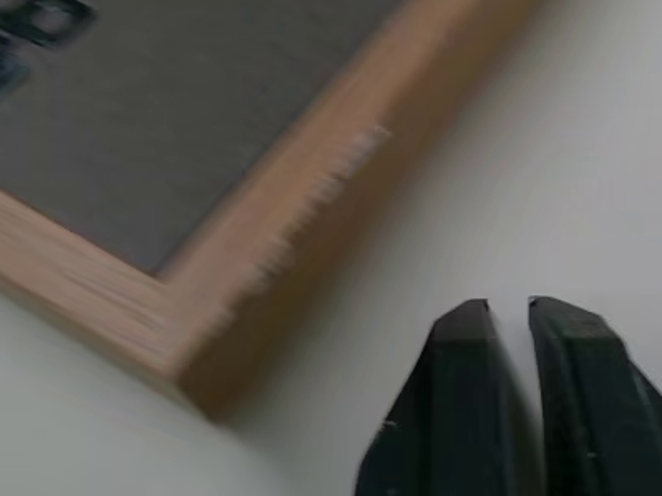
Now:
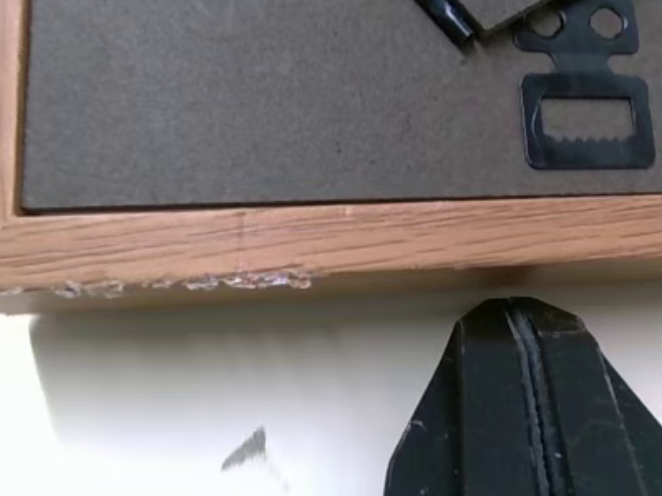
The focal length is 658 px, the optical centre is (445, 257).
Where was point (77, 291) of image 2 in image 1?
moved
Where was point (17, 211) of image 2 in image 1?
moved
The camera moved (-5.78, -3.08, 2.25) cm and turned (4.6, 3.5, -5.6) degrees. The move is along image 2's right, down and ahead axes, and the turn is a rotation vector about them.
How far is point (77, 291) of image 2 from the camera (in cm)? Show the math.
Match in image 1: it moved, so can't triangulate
Estimated depth ≈ 7.7 cm
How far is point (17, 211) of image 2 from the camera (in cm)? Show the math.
Match in image 1: it moved, so can't triangulate
Estimated depth ≈ 7.8 cm
